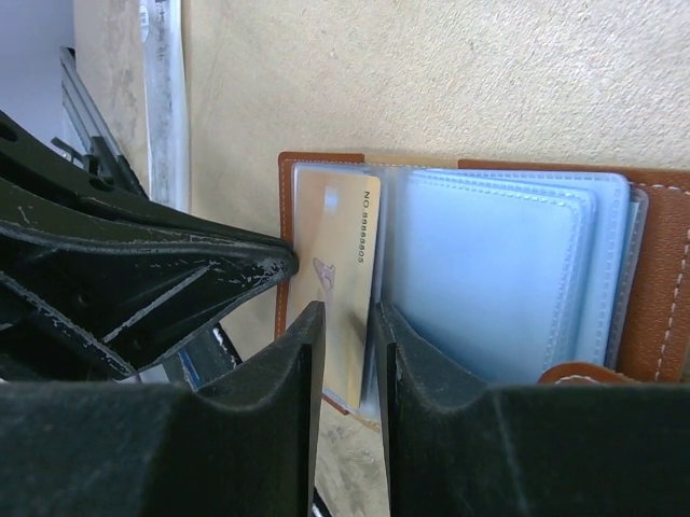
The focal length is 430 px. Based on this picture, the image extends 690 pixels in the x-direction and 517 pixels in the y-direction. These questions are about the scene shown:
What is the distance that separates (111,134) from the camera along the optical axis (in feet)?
1.423

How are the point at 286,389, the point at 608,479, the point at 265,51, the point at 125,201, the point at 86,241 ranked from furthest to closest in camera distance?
the point at 265,51, the point at 125,201, the point at 86,241, the point at 286,389, the point at 608,479

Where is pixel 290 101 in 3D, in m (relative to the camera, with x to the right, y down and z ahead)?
(-0.027, -0.071, 0.185)

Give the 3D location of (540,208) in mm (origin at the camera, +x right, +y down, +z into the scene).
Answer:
(44, -13, 98)

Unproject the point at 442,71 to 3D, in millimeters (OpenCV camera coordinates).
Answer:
(27, -57, 125)

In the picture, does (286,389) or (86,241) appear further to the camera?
(86,241)

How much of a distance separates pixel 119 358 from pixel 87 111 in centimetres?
44.7

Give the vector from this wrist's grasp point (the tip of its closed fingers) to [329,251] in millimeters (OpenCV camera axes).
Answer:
(-8, -21, 14)

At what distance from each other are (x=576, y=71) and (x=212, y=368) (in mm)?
273

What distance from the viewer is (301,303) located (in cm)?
18.7

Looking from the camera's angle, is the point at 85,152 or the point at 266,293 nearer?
the point at 266,293

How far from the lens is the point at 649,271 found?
0.088 m

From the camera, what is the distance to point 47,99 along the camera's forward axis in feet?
1.878

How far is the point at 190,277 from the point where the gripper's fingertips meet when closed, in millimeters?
66

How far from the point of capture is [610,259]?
0.290 feet

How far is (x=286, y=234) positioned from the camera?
0.192 metres

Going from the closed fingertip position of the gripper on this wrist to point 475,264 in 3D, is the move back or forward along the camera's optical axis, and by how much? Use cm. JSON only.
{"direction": "back", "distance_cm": 3.6}

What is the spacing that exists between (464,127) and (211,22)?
0.594 ft

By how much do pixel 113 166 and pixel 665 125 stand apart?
1.455ft

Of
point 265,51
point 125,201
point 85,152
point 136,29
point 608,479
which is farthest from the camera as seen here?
point 85,152

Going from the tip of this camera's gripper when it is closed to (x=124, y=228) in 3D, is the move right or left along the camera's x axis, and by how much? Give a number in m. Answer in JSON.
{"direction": "left", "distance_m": 0.080}

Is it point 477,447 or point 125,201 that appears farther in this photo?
point 125,201

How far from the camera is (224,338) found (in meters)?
0.277

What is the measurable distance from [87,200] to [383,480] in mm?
158

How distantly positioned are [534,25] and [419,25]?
0.038m

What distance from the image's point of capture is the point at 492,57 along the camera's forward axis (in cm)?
11.3

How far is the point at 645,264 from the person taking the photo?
8.8 centimetres
